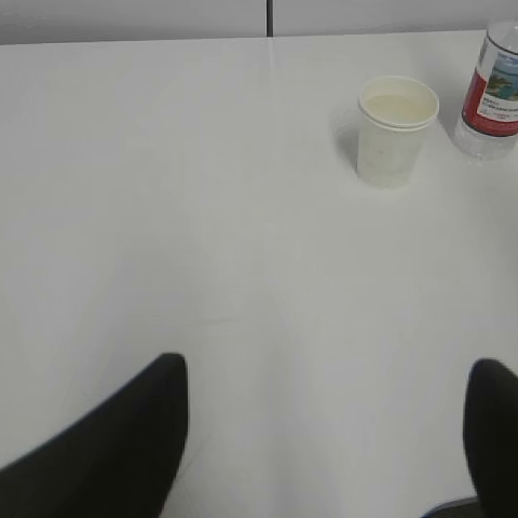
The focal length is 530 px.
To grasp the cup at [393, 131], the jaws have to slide right.
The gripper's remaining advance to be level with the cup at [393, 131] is 34.9cm.
